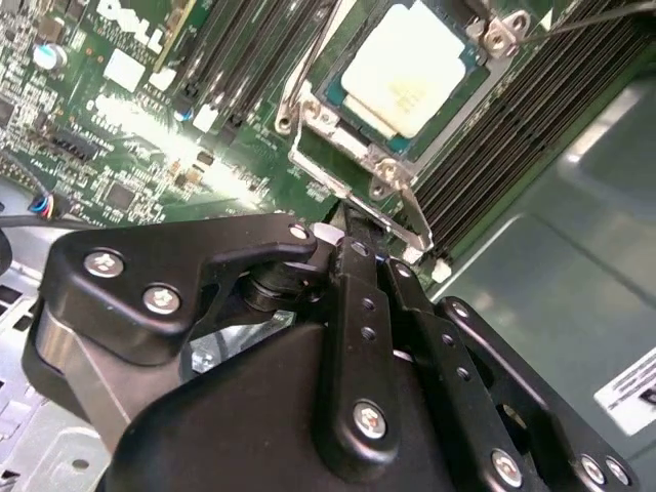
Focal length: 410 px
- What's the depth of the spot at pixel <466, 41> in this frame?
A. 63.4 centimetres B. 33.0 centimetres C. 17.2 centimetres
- C.
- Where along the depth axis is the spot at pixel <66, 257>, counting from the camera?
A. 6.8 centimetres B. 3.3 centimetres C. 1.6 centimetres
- A.
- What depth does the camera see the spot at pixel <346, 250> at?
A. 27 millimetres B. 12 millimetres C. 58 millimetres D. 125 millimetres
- D.
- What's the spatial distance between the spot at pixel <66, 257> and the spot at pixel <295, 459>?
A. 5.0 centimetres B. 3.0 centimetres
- A.
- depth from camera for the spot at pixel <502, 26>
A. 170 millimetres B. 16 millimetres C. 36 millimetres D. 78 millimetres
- A.
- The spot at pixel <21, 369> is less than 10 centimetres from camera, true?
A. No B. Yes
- A.
